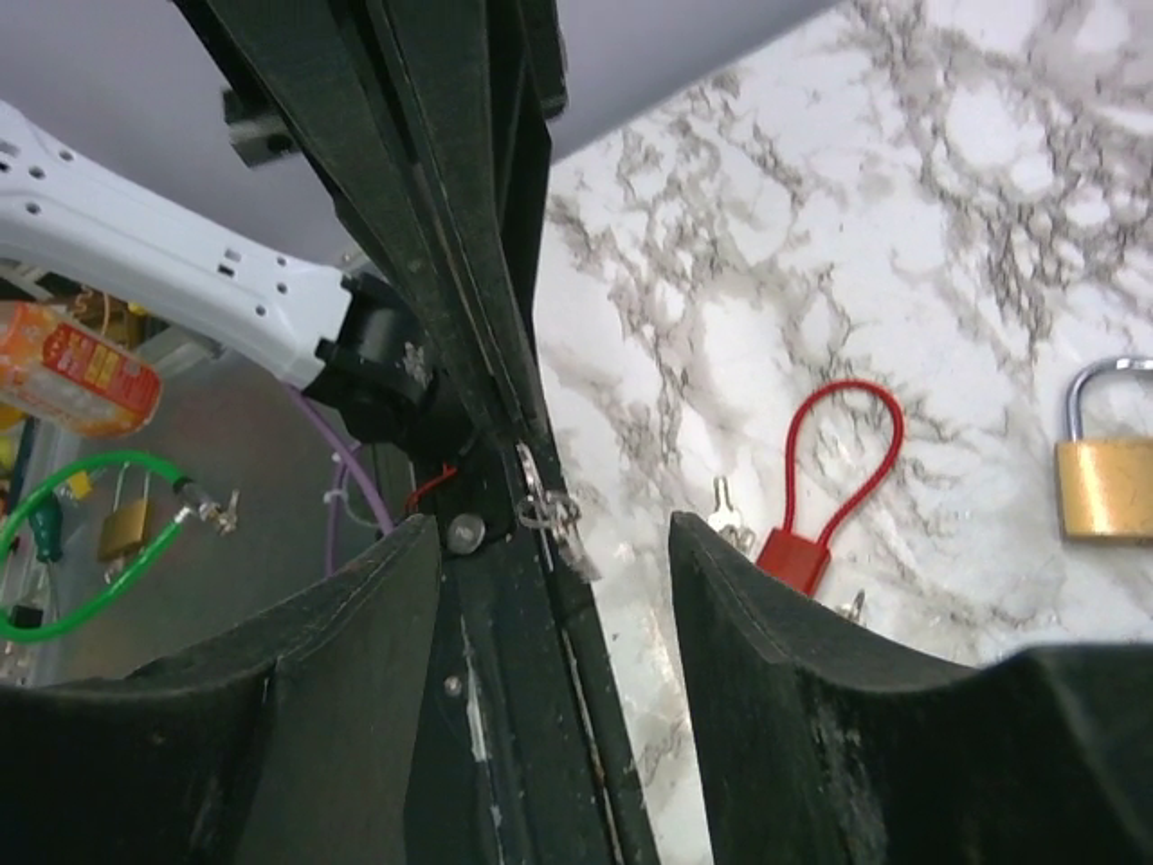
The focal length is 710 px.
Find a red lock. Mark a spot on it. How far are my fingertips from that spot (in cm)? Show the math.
Where the fingertips would meet: pixel (552, 530), depth ≈ 14.9 cm
Red lock: pixel (789, 557), depth ≈ 38.0 cm
Ahead = object depth - fingertip depth = 38.0 - 14.9 = 23.1 cm
Right of the fingertips ≈ 11.8 cm
Down from the fingertips ≈ 4.6 cm
Straight-line distance = sqrt(ahead^2 + right^2 + down^2) = sqrt(23.1^2 + 11.8^2 + 4.6^2) = 26.3 cm
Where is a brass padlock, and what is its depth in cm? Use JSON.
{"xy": [1103, 473], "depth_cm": 33.7}
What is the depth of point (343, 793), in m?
0.09
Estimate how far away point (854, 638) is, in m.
0.08
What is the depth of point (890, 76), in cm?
52.8
